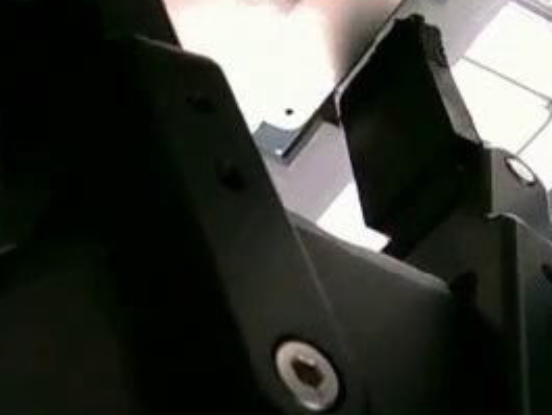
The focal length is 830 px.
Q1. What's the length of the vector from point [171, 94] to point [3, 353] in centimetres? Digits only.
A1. 3.5

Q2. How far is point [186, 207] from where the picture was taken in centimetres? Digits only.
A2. 7.7

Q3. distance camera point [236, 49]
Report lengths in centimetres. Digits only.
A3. 14.4

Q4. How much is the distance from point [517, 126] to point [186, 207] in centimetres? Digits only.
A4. 12.8

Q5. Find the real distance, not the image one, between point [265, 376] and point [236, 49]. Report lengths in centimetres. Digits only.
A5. 8.8

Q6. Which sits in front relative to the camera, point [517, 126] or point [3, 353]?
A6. point [3, 353]

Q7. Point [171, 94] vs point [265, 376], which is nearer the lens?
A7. point [265, 376]

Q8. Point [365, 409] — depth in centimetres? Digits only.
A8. 7.2

